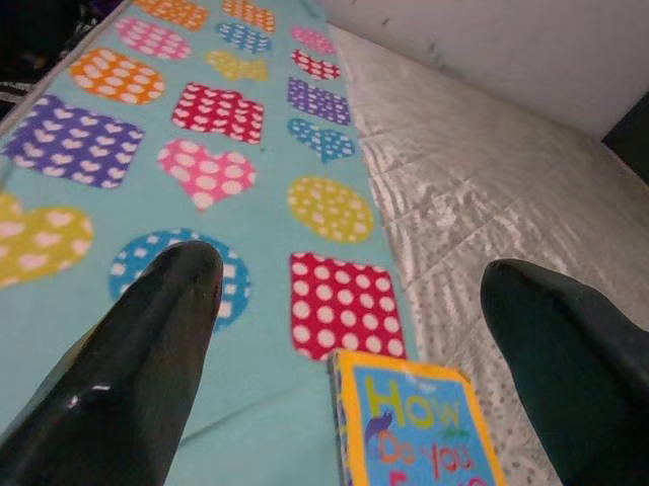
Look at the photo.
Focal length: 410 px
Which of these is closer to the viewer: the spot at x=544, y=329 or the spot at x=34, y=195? The spot at x=544, y=329
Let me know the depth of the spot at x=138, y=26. ~0.706 m
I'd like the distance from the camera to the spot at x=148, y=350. ~0.062 m
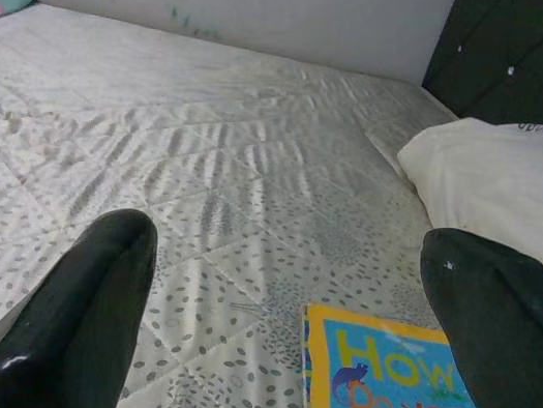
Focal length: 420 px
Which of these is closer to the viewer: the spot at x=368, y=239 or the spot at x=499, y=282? The spot at x=499, y=282
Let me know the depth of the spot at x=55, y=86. ~0.733 m
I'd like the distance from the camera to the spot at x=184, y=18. ~1.293 m
